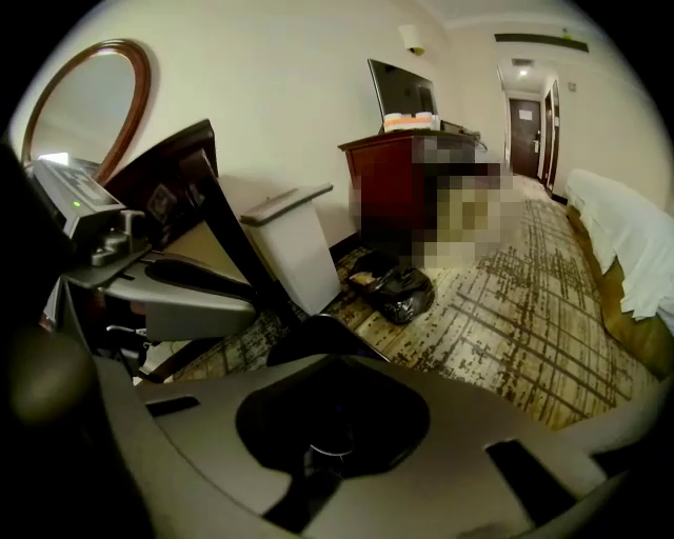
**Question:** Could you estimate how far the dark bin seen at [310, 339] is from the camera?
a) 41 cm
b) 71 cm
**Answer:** a)

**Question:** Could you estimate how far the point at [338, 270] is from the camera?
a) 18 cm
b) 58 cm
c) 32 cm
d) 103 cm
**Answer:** d)

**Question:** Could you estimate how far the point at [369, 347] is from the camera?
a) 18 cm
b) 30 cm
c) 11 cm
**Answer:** b)

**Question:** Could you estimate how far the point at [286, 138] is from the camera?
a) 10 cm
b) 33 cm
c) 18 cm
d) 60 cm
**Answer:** d)

